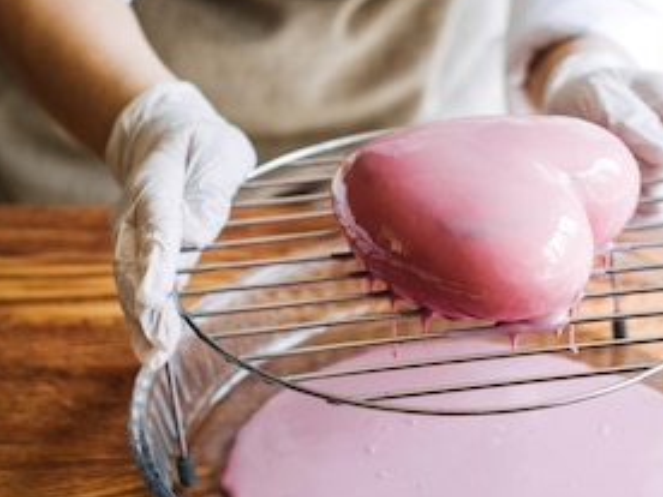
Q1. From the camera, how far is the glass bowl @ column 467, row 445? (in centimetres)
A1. 106.3cm.

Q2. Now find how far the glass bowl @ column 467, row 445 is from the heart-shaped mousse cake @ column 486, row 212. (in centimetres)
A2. 12.1cm.

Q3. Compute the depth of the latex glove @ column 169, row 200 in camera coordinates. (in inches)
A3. 41.4in.

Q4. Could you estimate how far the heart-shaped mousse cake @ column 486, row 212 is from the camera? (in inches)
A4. 39.3in.

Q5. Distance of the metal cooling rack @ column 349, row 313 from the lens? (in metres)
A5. 1.164m.

